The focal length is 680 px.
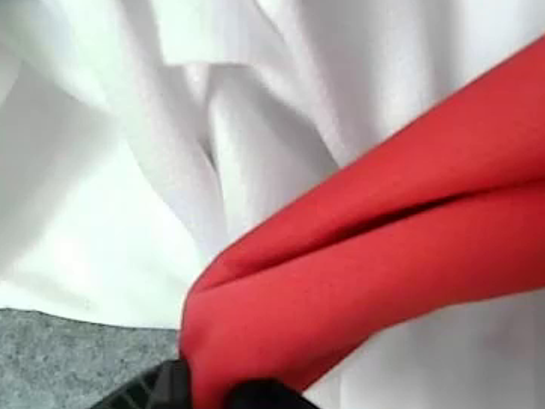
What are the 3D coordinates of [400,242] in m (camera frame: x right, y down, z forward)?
(0.020, 0.006, 0.109)

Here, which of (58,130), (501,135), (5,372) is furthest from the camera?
(5,372)

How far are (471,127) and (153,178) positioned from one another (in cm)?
5.5

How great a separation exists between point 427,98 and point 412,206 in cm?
3.6

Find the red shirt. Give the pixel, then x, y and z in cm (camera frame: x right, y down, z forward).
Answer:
(489, 218), at (3.3, 0.2, 10.5)

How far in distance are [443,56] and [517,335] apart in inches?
2.21

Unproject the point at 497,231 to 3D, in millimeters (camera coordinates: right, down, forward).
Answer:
(34, 4, 104)

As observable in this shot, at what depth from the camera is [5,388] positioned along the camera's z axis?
7.34 inches

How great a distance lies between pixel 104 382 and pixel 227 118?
9.5 centimetres

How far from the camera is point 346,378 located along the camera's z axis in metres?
0.143

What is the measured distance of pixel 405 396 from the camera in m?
0.138

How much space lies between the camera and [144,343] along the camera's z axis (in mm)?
177

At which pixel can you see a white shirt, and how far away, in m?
[67,127], 0.160 m

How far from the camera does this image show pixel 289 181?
130mm

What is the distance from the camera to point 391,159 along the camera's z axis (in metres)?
0.108

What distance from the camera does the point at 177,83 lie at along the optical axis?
0.361 ft

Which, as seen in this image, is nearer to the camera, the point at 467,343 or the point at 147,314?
the point at 467,343

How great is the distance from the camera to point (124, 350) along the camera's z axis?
17.8 centimetres

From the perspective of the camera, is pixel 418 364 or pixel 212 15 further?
pixel 418 364
